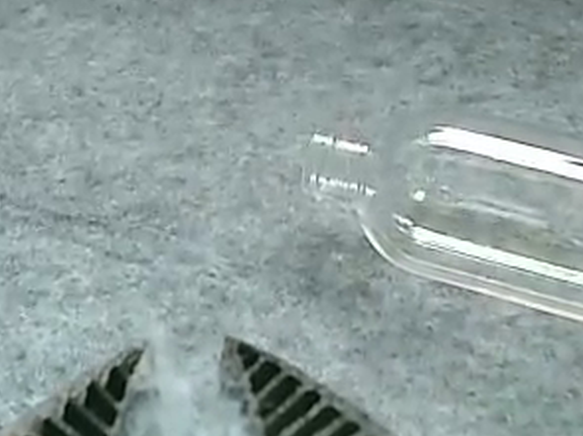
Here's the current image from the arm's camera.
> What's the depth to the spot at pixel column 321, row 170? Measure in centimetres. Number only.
25.4
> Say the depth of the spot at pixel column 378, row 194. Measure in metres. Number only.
0.249
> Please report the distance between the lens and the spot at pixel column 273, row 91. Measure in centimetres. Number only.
27.4
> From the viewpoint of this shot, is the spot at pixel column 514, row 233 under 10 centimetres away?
no
